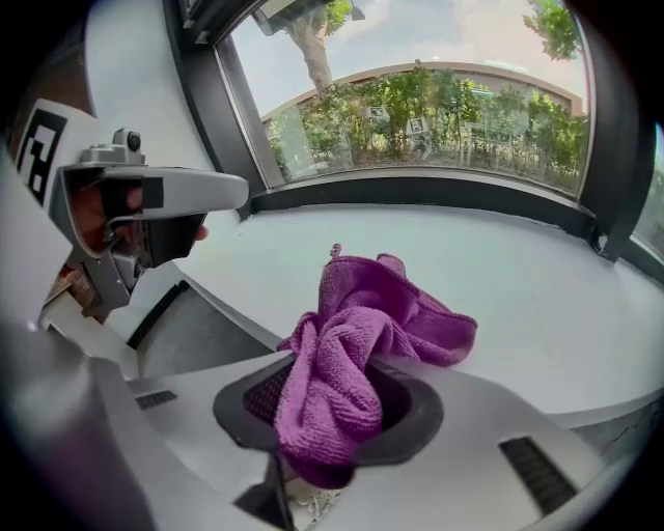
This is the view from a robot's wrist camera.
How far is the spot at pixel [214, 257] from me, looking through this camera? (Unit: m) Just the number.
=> 0.322
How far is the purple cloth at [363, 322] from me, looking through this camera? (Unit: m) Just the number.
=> 0.092
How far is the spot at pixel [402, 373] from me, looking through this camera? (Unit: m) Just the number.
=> 0.065
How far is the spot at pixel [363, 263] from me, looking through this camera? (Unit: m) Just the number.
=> 0.114
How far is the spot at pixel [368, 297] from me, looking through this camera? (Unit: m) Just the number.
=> 0.113
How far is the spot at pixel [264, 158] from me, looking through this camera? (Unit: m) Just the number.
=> 0.431
